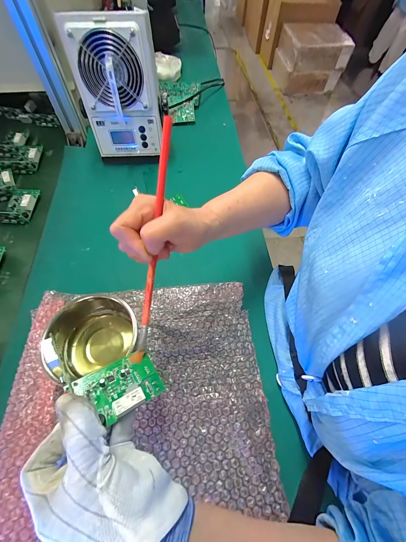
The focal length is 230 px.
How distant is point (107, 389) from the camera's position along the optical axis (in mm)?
242

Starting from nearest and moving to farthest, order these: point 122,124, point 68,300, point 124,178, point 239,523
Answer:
point 239,523 → point 68,300 → point 122,124 → point 124,178

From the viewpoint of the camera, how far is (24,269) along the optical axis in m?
0.45

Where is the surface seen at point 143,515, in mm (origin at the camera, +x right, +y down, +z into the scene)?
(-41, 170, 161)

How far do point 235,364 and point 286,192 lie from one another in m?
0.26

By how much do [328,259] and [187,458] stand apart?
0.993 feet

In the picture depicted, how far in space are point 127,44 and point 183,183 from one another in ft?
1.83

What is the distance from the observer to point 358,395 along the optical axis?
0.496 ft

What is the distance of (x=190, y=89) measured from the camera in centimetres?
72.4

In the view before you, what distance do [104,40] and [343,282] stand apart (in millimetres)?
552

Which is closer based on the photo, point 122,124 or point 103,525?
point 103,525

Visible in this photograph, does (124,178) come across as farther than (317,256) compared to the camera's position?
Yes

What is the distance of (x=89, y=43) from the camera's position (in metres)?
0.42

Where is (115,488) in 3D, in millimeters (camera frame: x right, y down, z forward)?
(-61, 153, 163)

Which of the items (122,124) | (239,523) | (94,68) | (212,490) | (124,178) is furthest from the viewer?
(124,178)

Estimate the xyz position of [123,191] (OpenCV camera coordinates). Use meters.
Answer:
(-0.187, -0.186, 0.564)

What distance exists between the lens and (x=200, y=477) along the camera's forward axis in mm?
293

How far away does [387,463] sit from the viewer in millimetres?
159

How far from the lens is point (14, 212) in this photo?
19.72 inches

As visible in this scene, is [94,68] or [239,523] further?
[94,68]

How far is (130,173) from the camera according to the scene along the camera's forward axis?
579mm

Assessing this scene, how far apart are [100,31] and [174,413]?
63.0 cm

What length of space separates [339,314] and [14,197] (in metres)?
0.64
